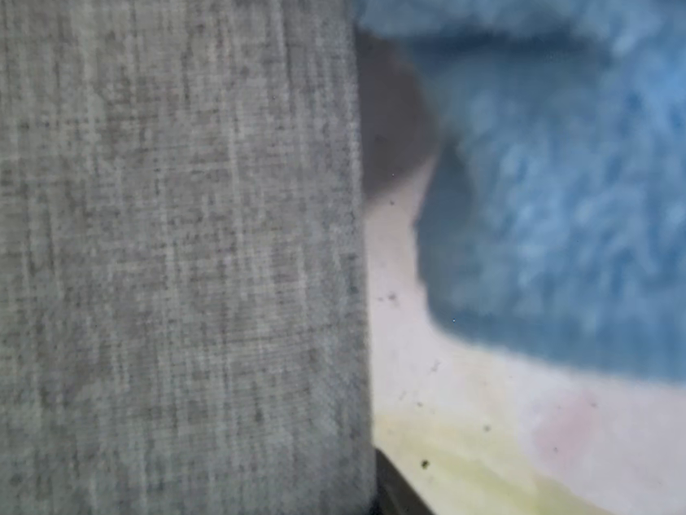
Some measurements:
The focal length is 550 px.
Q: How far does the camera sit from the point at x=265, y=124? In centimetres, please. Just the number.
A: 6.6
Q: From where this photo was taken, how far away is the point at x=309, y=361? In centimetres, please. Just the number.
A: 7.4
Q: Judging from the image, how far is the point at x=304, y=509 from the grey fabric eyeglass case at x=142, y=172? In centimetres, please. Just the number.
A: 4.5
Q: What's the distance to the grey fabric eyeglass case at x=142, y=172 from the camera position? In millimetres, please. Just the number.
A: 60
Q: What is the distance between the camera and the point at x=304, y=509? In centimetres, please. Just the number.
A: 7.6
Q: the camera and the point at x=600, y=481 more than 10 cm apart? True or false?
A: true
